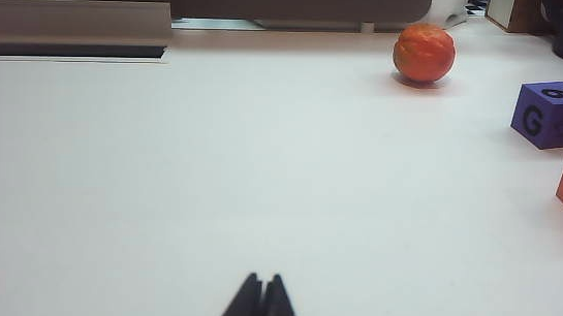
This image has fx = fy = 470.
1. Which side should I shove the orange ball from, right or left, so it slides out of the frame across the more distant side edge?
right
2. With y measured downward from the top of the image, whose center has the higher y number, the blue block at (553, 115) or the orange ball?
the blue block
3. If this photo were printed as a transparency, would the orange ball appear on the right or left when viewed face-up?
right
